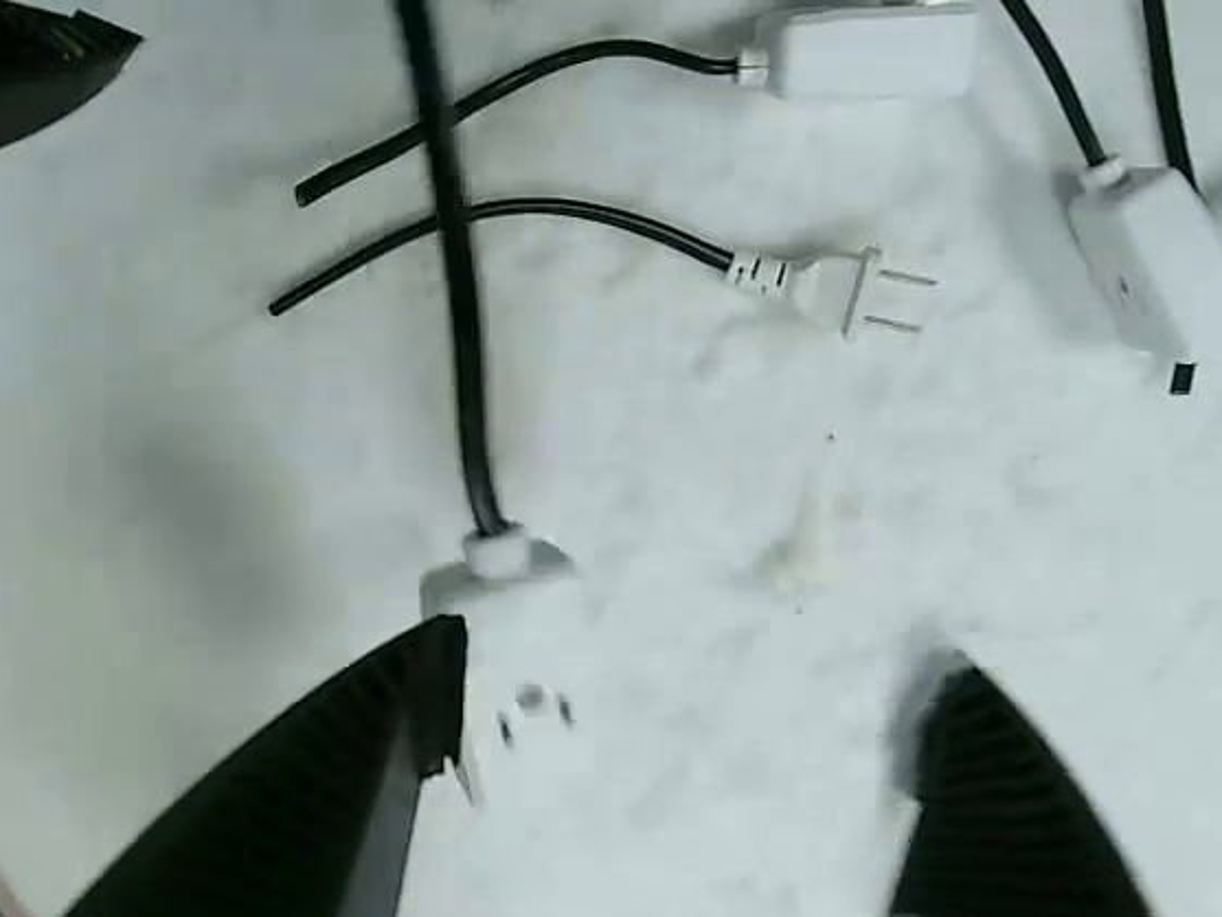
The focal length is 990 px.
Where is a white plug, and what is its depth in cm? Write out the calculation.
Location: (887, 49)
Opposite edges: (739, 54), (974, 48)
Apparent size = √((974 - 739)² + (54 - 48)²) = 235 px
True size ≈ 5.5 cm
Distance = focal length × true size / apparent size = 990 × 5.5 / 235 = 23.2 cm
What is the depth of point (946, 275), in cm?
27.8
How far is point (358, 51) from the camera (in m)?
0.260
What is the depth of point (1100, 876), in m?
0.087
